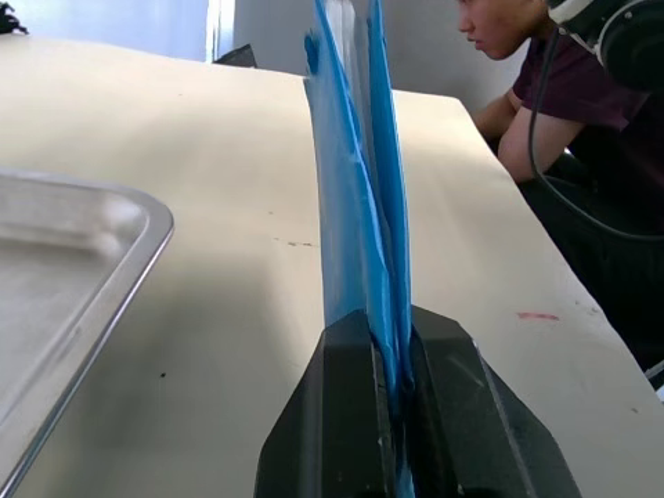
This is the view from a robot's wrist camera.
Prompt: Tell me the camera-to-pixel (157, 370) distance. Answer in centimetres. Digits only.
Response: 18.9

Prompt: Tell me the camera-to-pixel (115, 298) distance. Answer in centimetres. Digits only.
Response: 18.8

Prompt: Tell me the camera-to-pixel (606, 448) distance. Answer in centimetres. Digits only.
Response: 18.5

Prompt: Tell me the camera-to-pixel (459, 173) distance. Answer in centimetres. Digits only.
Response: 42.7

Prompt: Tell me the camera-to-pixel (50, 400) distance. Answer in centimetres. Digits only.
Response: 14.3

